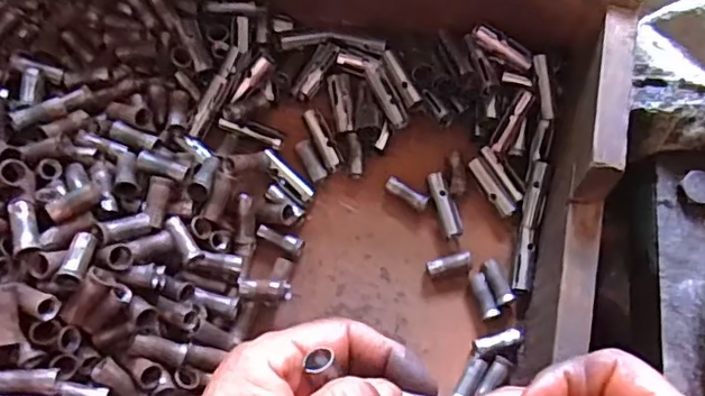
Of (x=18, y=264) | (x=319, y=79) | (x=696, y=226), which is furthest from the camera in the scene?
(x=319, y=79)

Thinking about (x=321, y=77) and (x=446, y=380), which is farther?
(x=321, y=77)

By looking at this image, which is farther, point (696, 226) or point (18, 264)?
point (696, 226)

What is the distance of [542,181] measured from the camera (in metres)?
0.356

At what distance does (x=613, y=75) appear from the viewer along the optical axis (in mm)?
309

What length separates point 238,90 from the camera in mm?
371

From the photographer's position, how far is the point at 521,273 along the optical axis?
0.349 meters

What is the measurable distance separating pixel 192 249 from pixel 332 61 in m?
0.137

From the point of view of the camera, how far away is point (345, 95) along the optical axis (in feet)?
1.240

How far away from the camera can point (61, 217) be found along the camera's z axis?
1.006 feet

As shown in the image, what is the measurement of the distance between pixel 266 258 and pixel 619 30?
0.714ft

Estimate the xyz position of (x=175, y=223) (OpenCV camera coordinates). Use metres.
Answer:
(-0.086, 0.013, 0.331)

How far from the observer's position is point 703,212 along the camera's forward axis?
0.331m

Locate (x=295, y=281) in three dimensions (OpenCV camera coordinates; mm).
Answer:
(-30, 44, 357)

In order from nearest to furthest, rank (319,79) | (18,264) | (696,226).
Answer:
(18,264) < (696,226) < (319,79)

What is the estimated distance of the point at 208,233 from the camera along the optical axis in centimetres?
34.2

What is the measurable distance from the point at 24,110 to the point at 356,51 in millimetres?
176

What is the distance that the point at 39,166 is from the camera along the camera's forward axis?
1.066 ft

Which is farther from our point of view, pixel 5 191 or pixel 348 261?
pixel 348 261

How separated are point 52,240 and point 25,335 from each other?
0.142 ft

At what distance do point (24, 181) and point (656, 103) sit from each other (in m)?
0.312

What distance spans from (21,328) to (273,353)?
0.114m

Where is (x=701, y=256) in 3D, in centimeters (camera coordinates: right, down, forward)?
(17.8, 3.0, 32.5)
